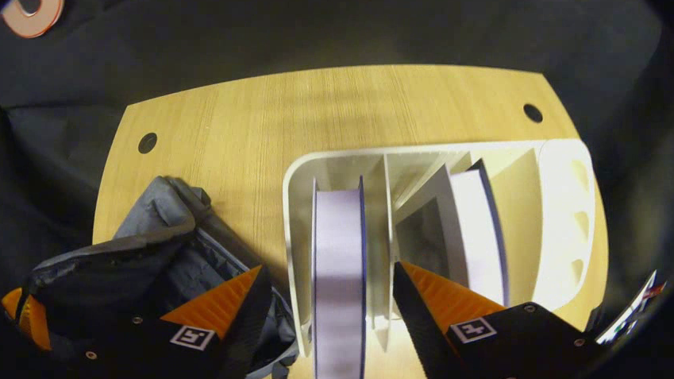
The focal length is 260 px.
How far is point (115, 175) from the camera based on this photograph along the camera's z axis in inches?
16.56

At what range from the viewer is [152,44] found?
0.289 metres

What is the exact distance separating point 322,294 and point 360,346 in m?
0.046

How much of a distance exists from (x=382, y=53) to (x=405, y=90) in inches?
3.74

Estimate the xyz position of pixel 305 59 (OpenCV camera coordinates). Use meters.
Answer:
(-0.059, -0.284, 0.432)

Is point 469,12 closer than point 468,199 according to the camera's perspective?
No

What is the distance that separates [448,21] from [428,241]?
405 mm

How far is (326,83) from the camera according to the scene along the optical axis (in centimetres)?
46.5

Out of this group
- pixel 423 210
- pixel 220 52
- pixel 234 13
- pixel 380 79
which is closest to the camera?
pixel 423 210

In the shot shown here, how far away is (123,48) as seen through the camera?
0.846 feet

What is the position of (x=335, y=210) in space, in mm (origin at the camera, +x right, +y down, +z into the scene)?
(-1, 15, 153)

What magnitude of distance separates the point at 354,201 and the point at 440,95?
1.348 ft

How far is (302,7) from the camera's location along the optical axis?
0.287 meters

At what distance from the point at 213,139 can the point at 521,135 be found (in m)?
0.620

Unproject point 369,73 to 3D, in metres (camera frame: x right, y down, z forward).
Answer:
(0.070, -0.266, 0.467)

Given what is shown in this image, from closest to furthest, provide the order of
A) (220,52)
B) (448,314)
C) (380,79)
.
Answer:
(448,314)
(220,52)
(380,79)

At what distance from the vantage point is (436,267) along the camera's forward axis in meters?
0.186

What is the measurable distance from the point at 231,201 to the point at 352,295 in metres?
0.316

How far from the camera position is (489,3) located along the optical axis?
251 mm

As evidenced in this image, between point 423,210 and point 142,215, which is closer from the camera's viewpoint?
point 423,210

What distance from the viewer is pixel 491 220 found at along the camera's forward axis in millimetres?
147

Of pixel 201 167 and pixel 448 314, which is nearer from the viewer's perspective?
pixel 448 314

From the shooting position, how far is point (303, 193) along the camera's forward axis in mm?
236
